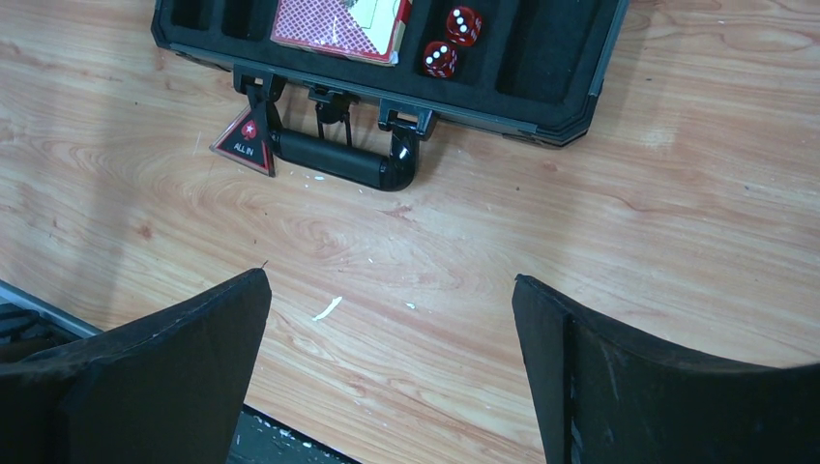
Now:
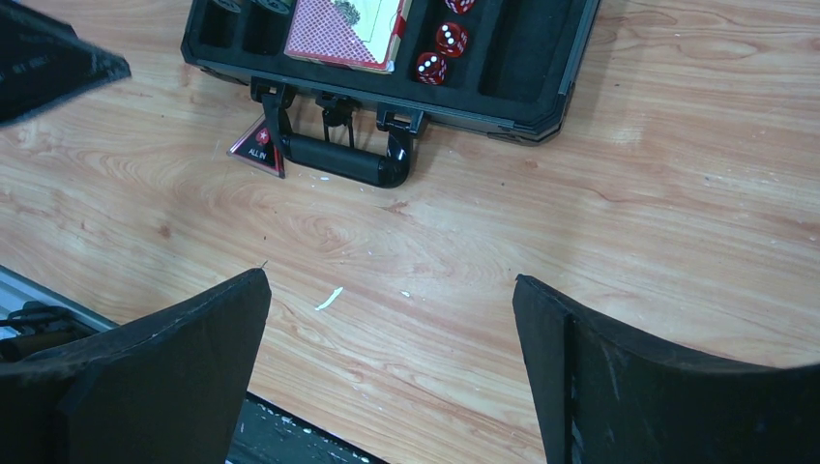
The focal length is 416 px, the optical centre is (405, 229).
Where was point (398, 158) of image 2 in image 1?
[400, 156]
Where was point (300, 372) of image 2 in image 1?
[298, 385]
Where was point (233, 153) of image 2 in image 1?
[217, 147]
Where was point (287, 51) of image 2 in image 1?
[274, 37]
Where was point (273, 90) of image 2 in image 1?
[258, 81]
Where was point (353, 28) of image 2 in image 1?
[350, 11]
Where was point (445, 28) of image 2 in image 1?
[457, 13]
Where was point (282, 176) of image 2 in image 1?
[272, 174]
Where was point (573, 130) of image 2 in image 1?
[598, 131]
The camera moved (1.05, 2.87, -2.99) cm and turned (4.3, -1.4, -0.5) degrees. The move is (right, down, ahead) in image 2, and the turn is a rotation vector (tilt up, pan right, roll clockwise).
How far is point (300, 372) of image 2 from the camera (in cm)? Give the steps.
In image 1: (298, 385)
Lens distortion: small
With the camera's turn undone = (298, 385) rotated by (-4.3, 1.4, 0.5) degrees = (304, 420)
Shift in y = 420 - 372 = 48 px
Pixels from centre = 420 - 229 = 191 px
Depth = (focal length * move down - pixels from centre * move ahead) / shift = (416 * 2.87 - 191 * (-2.99)) / 48 = (1193.92 - (-571.09)) / 48 = 1765.01 / 48 = 36.8 cm
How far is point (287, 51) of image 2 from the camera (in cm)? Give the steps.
In image 1: (274, 37)
Lens distortion: small
With the camera's turn undone = (274, 37) rotated by (-4.3, 1.4, 0.5) degrees = (290, 74)
Shift in y = 74 - 51 = 23 px
Pixels from centre = 74 - 229 = -155 px
Depth = (focal length * move down - pixels from centre * move ahead) / shift = (416 * 2.87 - (-155) * (-2.99)) / 23 = (1193.92 - 463.45) / 23 = 730.47 / 23 = 31.8 cm
